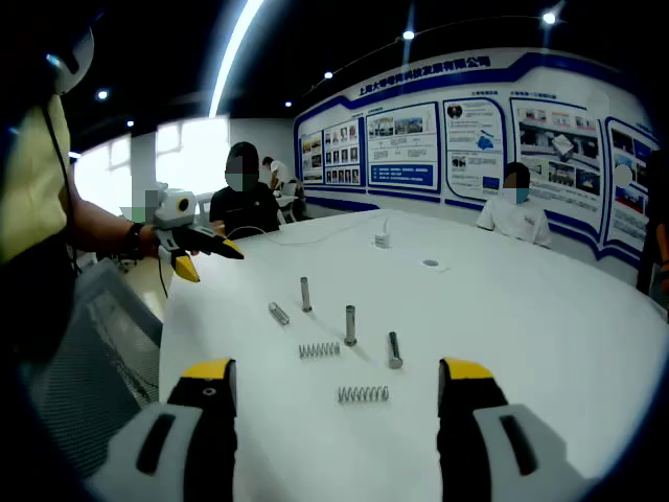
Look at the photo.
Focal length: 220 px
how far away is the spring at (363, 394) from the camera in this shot Around 20.3 cm.
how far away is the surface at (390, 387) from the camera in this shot Around 20.8 cm.
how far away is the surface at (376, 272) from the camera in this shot Around 49.0 cm.
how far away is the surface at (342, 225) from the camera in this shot Around 93.6 cm.
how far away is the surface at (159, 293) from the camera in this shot Around 179.7 cm.
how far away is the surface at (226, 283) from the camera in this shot Around 45.2 cm.
